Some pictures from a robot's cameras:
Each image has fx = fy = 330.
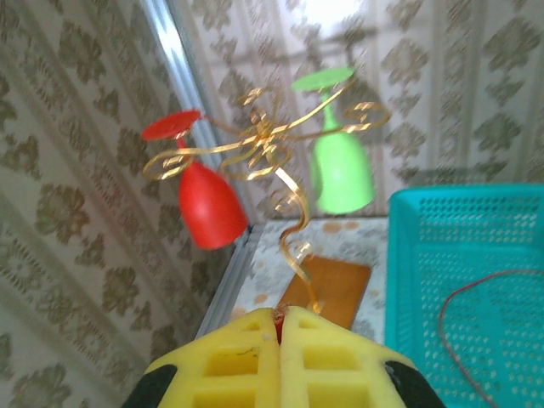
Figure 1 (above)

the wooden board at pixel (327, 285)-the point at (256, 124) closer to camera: the point at (256, 124)
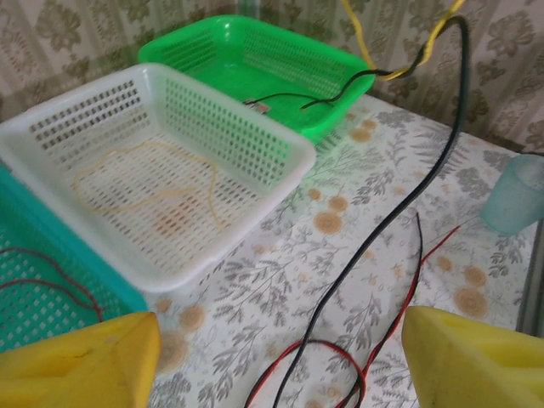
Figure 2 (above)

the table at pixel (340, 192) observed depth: 51.2 cm
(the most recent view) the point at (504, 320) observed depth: 38.9 cm
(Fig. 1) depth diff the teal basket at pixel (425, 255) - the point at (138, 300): 8.9 cm
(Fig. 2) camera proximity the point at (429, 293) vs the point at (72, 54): the point at (429, 293)
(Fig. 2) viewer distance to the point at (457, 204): 50.7 cm
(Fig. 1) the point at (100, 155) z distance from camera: 41.9 cm
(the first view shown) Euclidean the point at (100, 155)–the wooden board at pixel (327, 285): 38.7 cm
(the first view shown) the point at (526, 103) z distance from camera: 49.9 cm
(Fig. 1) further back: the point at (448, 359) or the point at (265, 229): the point at (265, 229)
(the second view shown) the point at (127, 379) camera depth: 7.6 cm
